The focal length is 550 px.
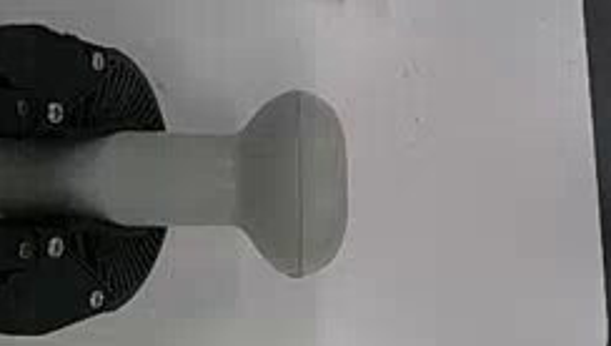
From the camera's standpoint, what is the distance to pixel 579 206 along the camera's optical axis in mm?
436

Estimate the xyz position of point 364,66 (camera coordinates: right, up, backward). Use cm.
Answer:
(3.6, 6.4, -32.6)

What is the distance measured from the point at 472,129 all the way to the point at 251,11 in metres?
0.176

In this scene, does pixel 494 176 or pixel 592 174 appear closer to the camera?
pixel 494 176

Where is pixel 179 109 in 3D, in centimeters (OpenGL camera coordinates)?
(-5.9, 3.0, -25.9)

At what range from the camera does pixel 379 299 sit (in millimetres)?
310

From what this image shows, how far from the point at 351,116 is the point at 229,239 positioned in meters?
0.104

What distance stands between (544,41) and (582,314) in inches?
8.78

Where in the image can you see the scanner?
(296, 184)

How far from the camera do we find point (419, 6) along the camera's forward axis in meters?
0.360

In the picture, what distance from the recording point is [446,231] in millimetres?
347

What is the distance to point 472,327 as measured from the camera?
1.143 feet

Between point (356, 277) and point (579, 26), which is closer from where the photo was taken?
point (356, 277)

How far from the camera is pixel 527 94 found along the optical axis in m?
0.414

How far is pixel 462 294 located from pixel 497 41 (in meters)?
0.191

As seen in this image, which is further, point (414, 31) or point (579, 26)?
point (579, 26)

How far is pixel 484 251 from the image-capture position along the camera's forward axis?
0.364 meters

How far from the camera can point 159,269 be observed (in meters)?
0.245
